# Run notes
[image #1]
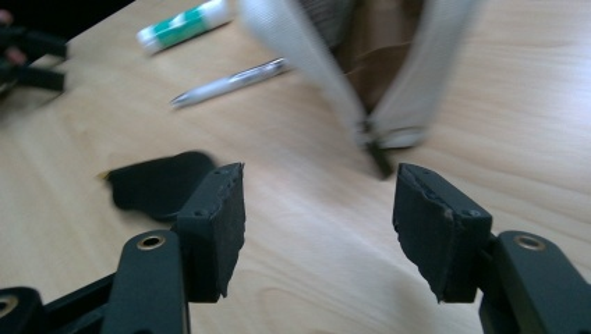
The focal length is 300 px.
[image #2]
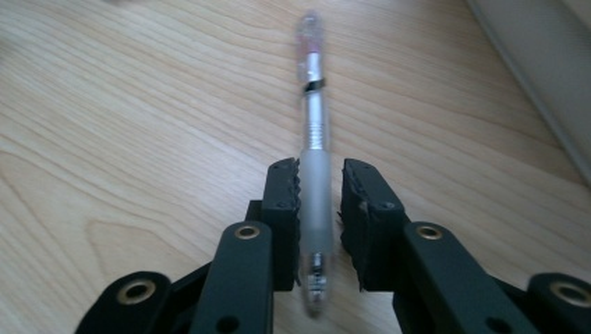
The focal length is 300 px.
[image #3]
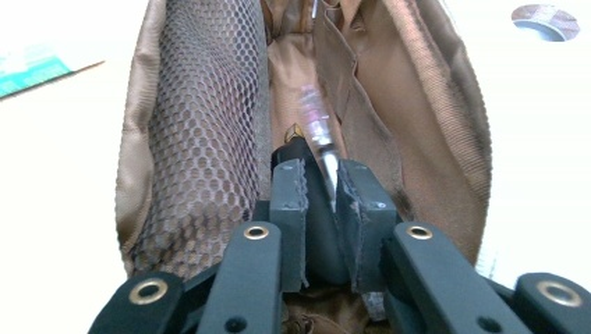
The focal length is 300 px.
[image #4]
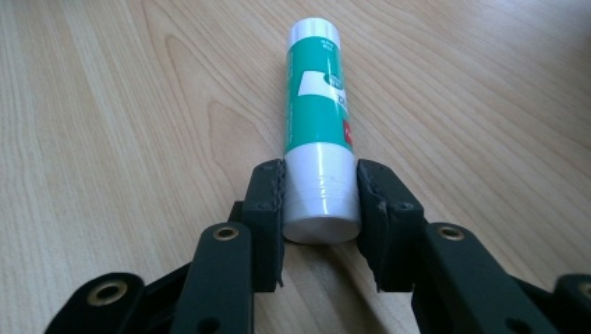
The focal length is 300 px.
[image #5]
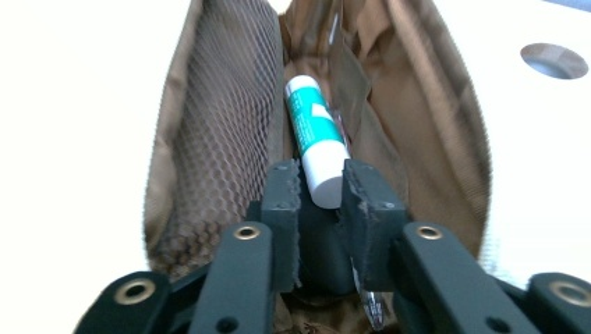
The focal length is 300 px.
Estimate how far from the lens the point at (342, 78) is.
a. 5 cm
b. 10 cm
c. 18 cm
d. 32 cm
c

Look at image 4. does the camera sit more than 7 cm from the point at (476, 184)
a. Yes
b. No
a

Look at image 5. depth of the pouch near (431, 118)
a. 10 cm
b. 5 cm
a

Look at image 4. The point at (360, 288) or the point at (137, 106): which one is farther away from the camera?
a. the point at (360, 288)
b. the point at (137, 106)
b

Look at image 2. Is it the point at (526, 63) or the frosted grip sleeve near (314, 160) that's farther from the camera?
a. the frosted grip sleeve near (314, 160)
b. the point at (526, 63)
b

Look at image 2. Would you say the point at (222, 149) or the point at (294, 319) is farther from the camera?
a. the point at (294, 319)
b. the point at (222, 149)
b

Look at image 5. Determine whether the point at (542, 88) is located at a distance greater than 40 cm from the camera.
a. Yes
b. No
b

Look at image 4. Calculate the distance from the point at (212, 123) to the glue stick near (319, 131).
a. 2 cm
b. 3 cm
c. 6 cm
c

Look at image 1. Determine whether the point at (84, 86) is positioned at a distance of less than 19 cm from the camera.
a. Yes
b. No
b

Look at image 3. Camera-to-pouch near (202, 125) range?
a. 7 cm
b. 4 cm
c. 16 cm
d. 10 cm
d

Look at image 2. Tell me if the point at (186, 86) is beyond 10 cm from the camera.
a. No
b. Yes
b

